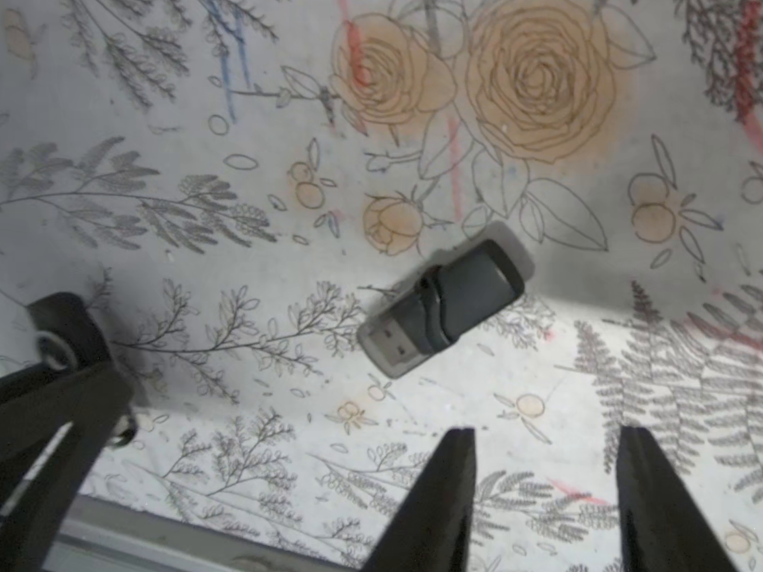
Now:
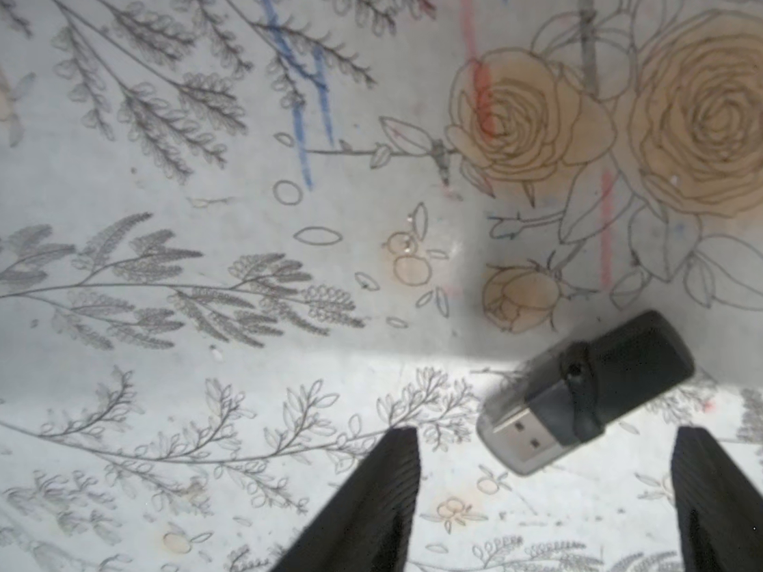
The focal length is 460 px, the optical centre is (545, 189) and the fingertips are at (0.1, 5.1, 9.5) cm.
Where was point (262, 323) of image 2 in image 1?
[203, 233]
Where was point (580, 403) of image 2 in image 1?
[430, 315]
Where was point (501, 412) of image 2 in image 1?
[378, 323]
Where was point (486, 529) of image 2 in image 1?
[377, 434]
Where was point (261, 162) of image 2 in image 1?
[199, 99]
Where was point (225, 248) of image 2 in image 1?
[175, 168]
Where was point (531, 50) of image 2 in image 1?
[389, 16]
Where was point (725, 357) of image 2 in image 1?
[558, 289]
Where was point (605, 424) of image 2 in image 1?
[456, 338]
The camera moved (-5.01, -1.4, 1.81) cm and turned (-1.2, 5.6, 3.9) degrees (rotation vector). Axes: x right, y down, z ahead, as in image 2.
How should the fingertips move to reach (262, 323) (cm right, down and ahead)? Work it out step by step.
Same point in image 1: (203, 233)
Lens distortion: small
Without the rotation = (203, 233) rotated by (1.2, -5.6, -3.9) degrees = (132, 253)
Shift in x = 132 - 262 = -130 px
Pixels from centre = 132 - 545 = -413 px
Depth = (focal length * move right - pixels from centre * move ahead) / shift = (460 * (-5.01) - (-413) * 1.81) / (-130) = (-2304.6 - (-747.53)) / (-130) = -1557.07 / (-130) = 12.0 cm
Right of the camera: about -7.4 cm
Down from the camera: about 3.2 cm
Offset = (right, down, depth) - fingertips = (-7.4, 3.2, 12.0) - (0.1, 5.1, 9.5) = (-7.5, -1.9, 2.5) cm
Between the fingers? no
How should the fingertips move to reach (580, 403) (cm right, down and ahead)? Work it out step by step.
Same point in image 1: (430, 315)
Lens distortion: small
Without the rotation = (430, 315) rotated by (1.2, -5.6, -3.9) degrees = (391, 317)
Shift in x = 391 - 580 = -189 px
Pixels from centre = 391 - 545 = -154 px
Depth = (focal length * move right - pixels from centre * move ahead) / shift = (460 * (-5.01) - (-154) * 1.81) / (-189) = (-2304.6 - (-278.74)) / (-189) = -2025.86 / (-189) = 10.7 cm
Right of the camera: about 0.8 cm
Down from the camera: about 4.6 cm
Offset = (right, down, depth) - fingertips = (0.8, 4.6, 10.7) - (0.1, 5.1, 9.5) = (0.7, -0.5, 1.2) cm
Between the fingers? maybe
